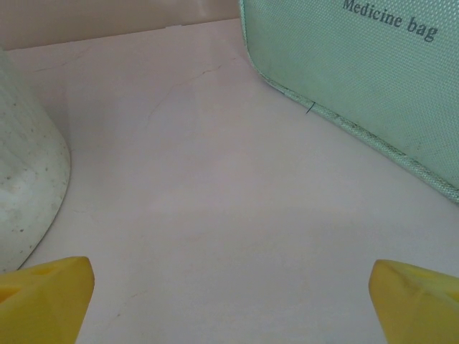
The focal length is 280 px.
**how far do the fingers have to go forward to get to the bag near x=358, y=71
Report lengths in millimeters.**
115 mm.

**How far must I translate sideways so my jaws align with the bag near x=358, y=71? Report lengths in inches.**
Right 3 in.

